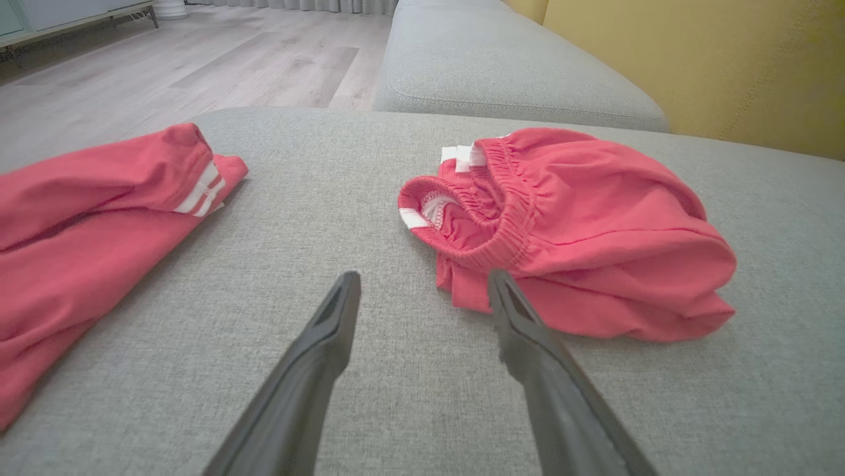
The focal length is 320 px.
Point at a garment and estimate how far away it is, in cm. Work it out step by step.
Position in the image: (550, 205)
Edge pixels: (400, 191), (733, 270)
Size in pixels = sqrt((733 - 400)^2 + (270 - 191)^2) = 342 px
Real size: about 18.0 cm
Depth = focal length * real size / size in pixels = 320 * 18.0 / 342 = 16.8 cm
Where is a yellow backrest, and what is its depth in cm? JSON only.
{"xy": [735, 61], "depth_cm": 50.7}
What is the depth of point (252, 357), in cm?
15.2
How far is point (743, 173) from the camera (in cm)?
31.2
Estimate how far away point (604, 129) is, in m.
0.39
